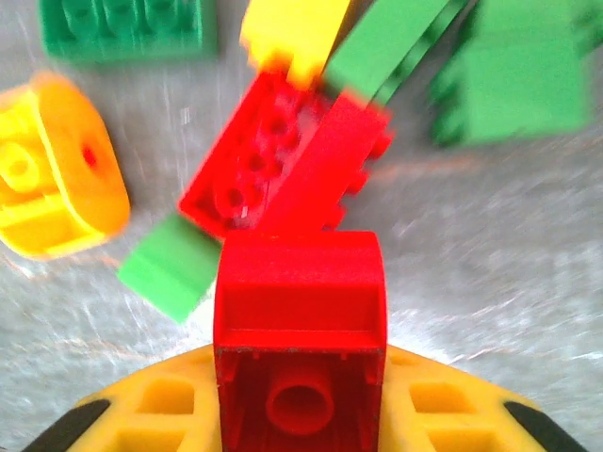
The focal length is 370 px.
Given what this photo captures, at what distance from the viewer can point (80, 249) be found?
172 mm

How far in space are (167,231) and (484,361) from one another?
14.6cm

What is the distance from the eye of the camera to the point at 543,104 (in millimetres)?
120

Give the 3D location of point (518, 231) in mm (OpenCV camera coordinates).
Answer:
(90, 3, 154)

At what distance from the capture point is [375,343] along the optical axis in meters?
0.065

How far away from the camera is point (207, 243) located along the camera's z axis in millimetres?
149

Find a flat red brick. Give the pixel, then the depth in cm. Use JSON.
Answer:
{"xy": [254, 169], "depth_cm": 14.2}

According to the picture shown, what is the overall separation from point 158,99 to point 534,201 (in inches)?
6.60

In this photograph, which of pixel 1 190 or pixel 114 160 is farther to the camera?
pixel 114 160

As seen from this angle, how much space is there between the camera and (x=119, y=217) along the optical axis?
151 millimetres

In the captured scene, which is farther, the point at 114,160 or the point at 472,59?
the point at 114,160

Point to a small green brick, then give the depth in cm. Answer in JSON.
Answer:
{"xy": [169, 268], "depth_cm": 14.1}

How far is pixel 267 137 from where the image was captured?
0.138m

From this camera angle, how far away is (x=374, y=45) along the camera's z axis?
123 mm

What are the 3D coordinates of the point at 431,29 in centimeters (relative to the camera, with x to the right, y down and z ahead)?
(4.3, -6.6, 12.4)

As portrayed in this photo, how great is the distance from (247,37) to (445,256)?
4.60 inches

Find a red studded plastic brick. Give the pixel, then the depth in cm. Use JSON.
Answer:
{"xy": [300, 320], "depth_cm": 6.6}

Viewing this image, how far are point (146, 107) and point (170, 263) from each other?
0.239ft

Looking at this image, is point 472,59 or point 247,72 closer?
point 472,59

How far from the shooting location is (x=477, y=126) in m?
0.122
